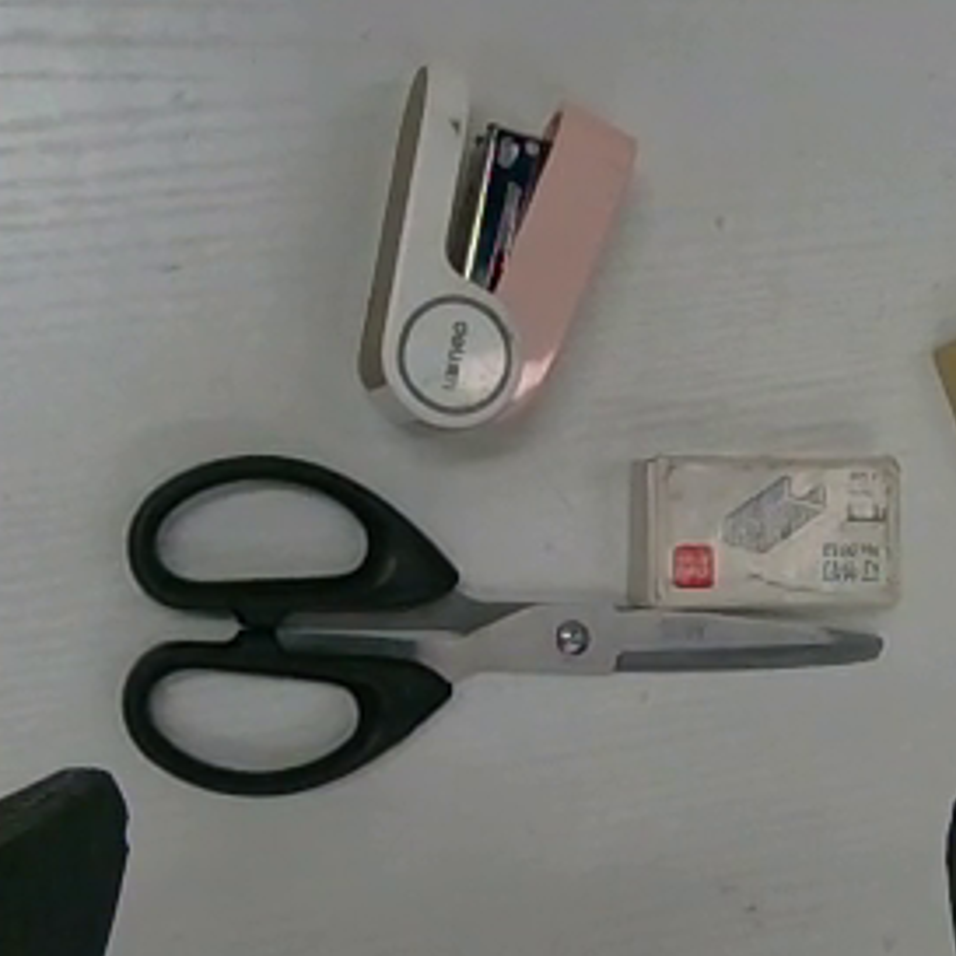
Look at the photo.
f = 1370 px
I'd like the distance from the camera to the black-handled scissors.
1: 10.5in
2: 6.5in
Answer: 1
I'd like the distance from the camera to the pale eraser at (x=726, y=530).
1: 7.3in
2: 10.7in
Answer: 2
I'd like the distance from the camera to the pink stapler.
1: 5.7in
2: 9.7in
3: 2.0in
4: 3.4in
Answer: 2
